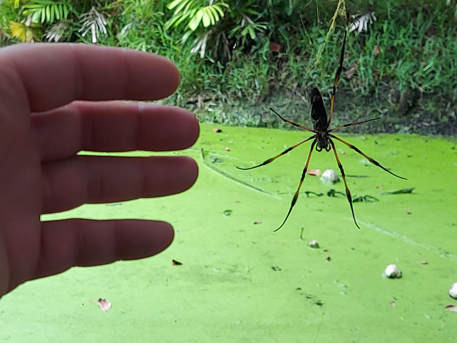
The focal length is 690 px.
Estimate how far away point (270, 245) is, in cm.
42.0
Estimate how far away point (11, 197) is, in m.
0.255
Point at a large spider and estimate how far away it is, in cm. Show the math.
Position in the image: (323, 137)
Edges: (279, 228), (346, 31)
Size in pixels = √((346 − 279)² + (228 − 31)²) = 208 px
True size ≈ 10.0 cm
Distance from the camera = focal length × true size ÷ size in pixels = 690 × 10.0 ÷ 208 = 33.2 cm
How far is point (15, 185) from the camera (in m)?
0.257
